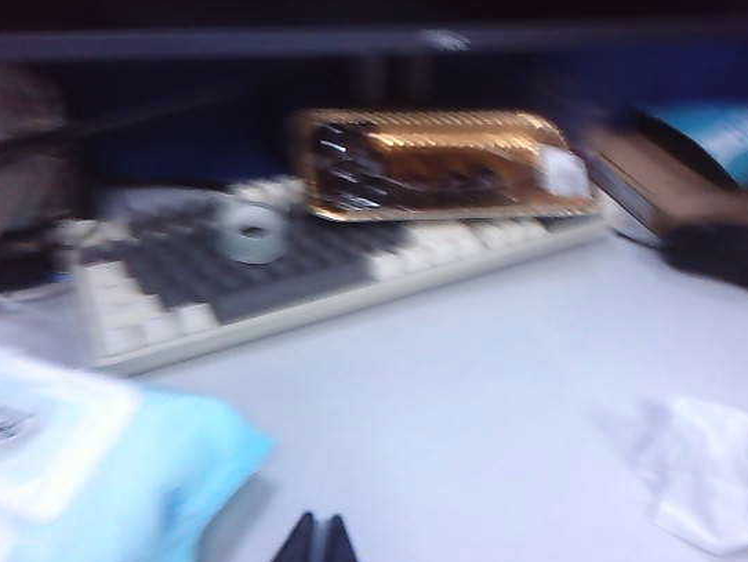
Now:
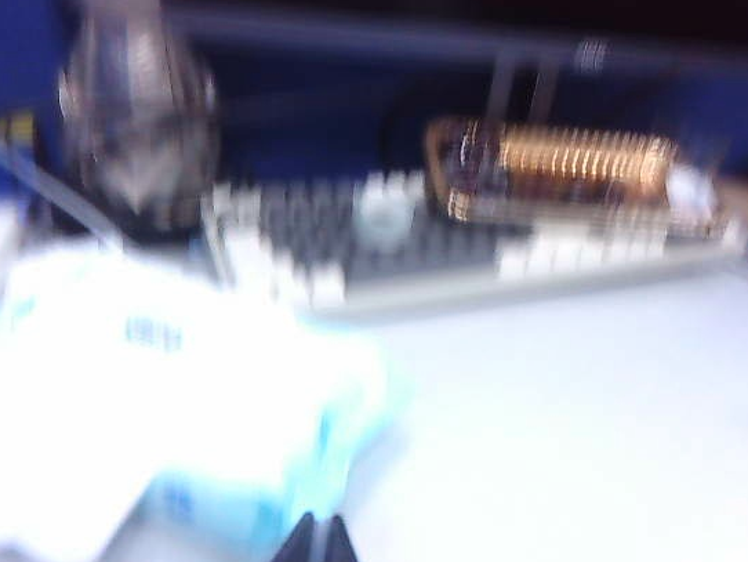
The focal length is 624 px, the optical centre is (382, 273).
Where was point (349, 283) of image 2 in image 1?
[220, 310]
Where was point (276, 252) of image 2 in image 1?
[143, 282]
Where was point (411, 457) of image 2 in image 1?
[279, 498]
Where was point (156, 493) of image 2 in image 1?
out of view
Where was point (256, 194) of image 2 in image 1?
[120, 220]
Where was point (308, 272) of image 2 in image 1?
[177, 300]
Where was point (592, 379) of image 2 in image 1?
[467, 381]
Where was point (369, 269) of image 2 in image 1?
[240, 292]
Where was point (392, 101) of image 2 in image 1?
[267, 90]
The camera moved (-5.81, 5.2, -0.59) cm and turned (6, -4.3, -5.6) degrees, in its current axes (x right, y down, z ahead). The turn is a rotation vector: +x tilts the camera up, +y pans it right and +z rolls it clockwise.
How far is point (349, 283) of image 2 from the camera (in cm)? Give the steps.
In image 1: (220, 310)
Lens distortion: small
With the camera's turn undone = (220, 310) rotated by (-6, 4.3, 5.6) degrees = (262, 361)
Disparity in x = 262 - 349 = -87 px
Pixels from centre = 262 - 382 = -120 px
Depth = (focal length * move right - pixels from centre * move ahead) / disparity = (624 * (-5.81) - (-120) * (-0.59)) / (-87) = (-3625.44 - 70.8) / (-87) = -3696.24 / (-87) = 42.5 cm
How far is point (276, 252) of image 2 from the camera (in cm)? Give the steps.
In image 1: (143, 282)
Lens distortion: small
With the camera's turn undone = (143, 282) rotated by (-6, 4.3, 5.6) degrees = (191, 326)
Disparity in x = 191 - 276 = -85 px
Pixels from centre = 191 - 382 = -191 px
Depth = (focal length * move right - pixels from centre * move ahead) / disparity = (624 * (-5.81) - (-191) * (-0.59)) / (-85) = (-3625.44 - 112.69) / (-85) = -3738.13 / (-85) = 44.0 cm
